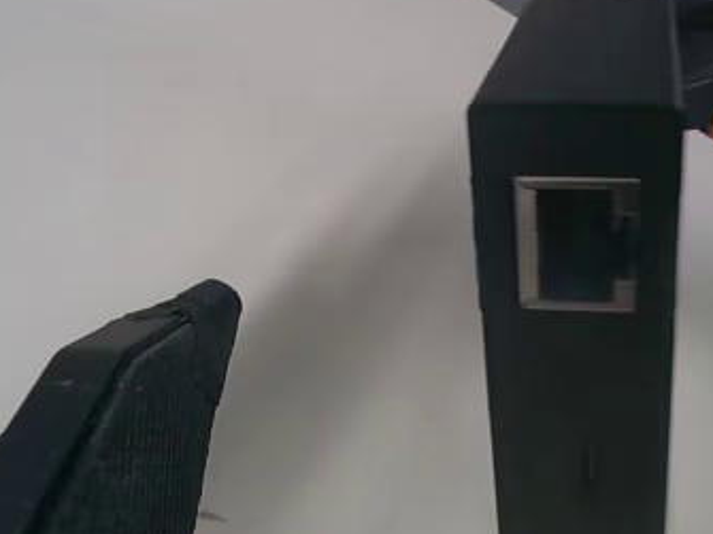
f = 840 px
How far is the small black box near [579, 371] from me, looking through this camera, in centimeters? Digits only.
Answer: 8.3
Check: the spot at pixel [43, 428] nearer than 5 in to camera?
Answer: Yes
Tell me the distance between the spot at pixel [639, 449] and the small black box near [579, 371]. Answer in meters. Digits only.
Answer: 0.012
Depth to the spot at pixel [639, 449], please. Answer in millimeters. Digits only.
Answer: 86
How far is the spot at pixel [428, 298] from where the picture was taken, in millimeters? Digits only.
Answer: 338
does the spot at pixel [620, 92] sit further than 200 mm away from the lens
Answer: No
